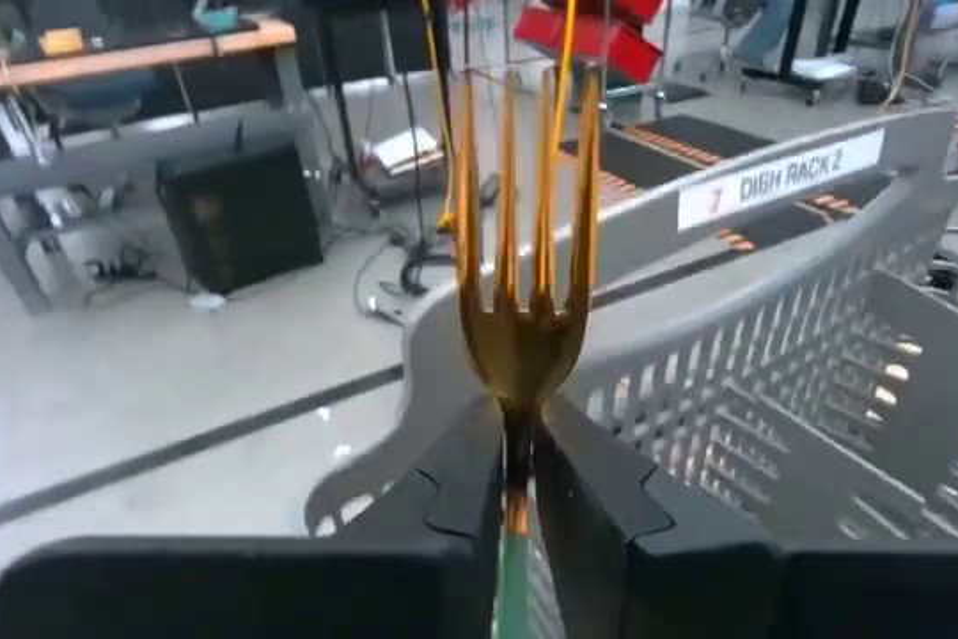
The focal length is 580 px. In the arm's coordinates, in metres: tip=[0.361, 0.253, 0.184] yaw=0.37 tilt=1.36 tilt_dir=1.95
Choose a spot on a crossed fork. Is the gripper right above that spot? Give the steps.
Crossed fork: pixel (522, 339)
Where the gripper would land: (522, 425)
Error right in the picture ≈ 0.000 m
Error up in the picture ≈ -0.001 m
Picture right, in the arm's axes = (cos(yaw), sin(yaw)) = (cos(0.37), sin(0.37)) = (0.932, 0.362)
Picture up, in the arm's axes = (-sin(yaw), cos(yaw)) = (-0.362, 0.932)
Move = error right * picture right + error up * picture up = 0.000 * (0.932, 0.362) + (-0.001) * (-0.362, 0.932) = (0.000, -0.001) m
Target = tip + move = (0.361, 0.253) + (0.000, -0.001) = (0.361, 0.252) m
Distance to move = sqrt(0.000^2 + (-0.001)^2) = 0.001 m
Lined up (within 0.02 m)? 0.001 < 0.02, so yes
